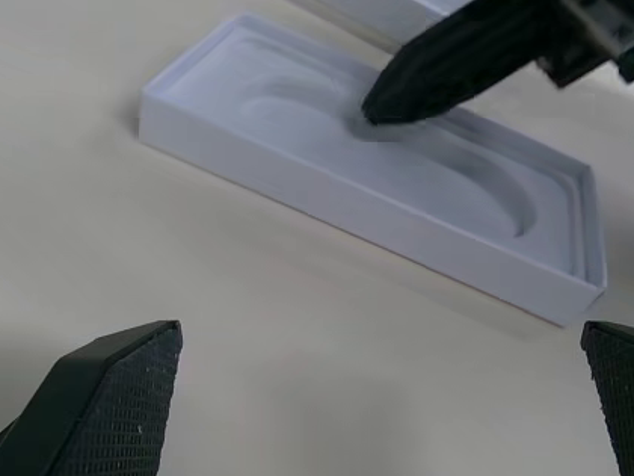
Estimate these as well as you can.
In terms of distance to the camera, between the spot at pixel (x=498, y=147) and the spot at pixel (x=538, y=12) the larger belongs to the spot at pixel (x=498, y=147).
Along the camera's viewing axis, the spot at pixel (x=311, y=244) is 0.198 meters out.
Between the spot at pixel (x=313, y=219) and the spot at pixel (x=539, y=204), the one lying at greater depth is the spot at pixel (x=539, y=204).
A straight line from the spot at pixel (x=498, y=147) to the spot at pixel (x=538, y=12) would be 0.066 meters long.
The spot at pixel (x=311, y=21) sits 0.321 meters from the camera.
The distance separating the spot at pixel (x=311, y=21) and the spot at pixel (x=539, y=204) is roughly 0.154 meters.
The camera sees the spot at pixel (x=186, y=188) at a depth of 0.200 meters.
